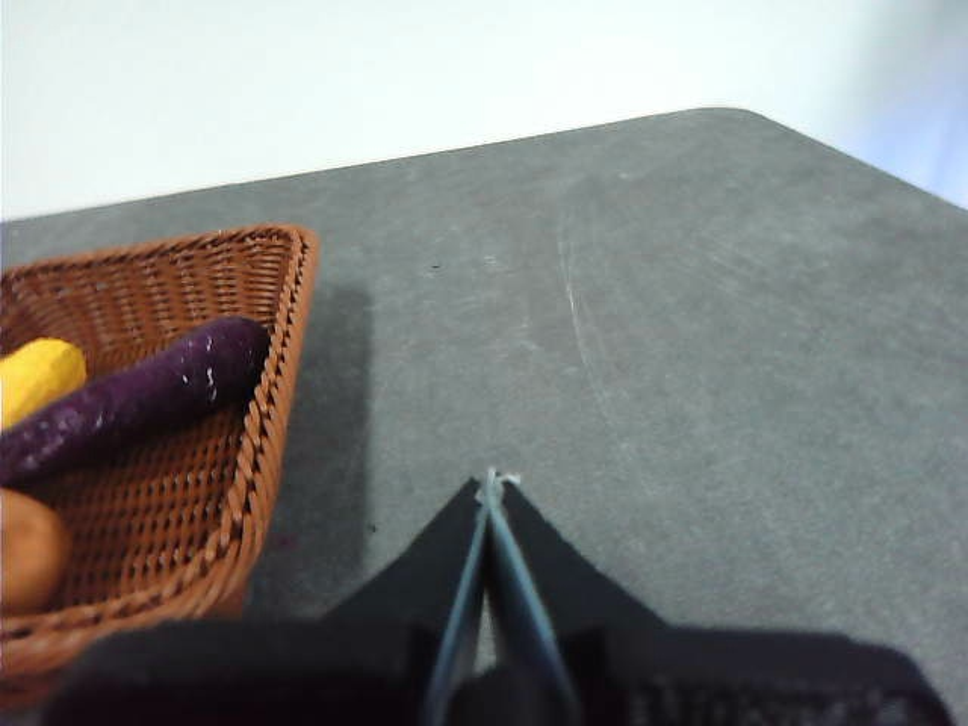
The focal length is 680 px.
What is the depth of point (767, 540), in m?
0.263
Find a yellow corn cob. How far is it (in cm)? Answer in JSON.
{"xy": [41, 371], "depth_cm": 32.5}
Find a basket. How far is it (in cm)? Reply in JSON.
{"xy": [167, 521], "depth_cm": 28.5}
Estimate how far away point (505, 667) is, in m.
0.093
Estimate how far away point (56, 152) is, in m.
0.651
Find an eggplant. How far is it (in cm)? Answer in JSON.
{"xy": [209, 369], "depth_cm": 31.6}
